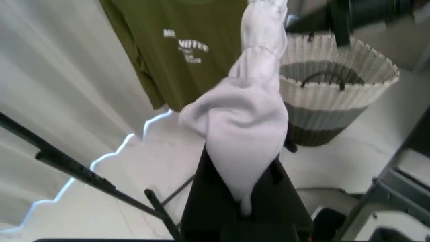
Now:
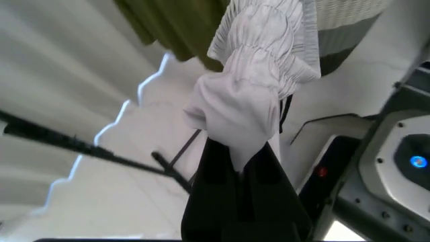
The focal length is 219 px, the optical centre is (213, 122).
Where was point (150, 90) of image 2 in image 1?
[156, 128]
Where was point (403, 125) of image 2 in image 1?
[377, 216]
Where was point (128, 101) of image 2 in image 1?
[132, 134]
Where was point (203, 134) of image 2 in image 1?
hidden
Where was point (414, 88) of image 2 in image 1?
[387, 186]
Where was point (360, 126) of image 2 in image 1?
[346, 202]
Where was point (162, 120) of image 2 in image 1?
[161, 159]
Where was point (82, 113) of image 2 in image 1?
[88, 139]
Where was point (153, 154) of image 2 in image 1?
[146, 191]
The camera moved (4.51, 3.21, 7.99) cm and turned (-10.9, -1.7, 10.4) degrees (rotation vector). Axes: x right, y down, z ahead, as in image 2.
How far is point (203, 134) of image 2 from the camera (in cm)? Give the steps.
Match in image 1: hidden, so can't triangulate
Estimated depth ≈ 112.8 cm
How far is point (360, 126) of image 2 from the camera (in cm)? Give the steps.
Match in image 1: (346, 202)
Lens distortion: small
Corrected for the turn = (346, 202) rotated by (10.9, 1.7, -10.4) degrees = (358, 134)
Shift in y = 134 - 126 = 8 px, too small to triangulate
Estimated depth ≈ 68.9 cm
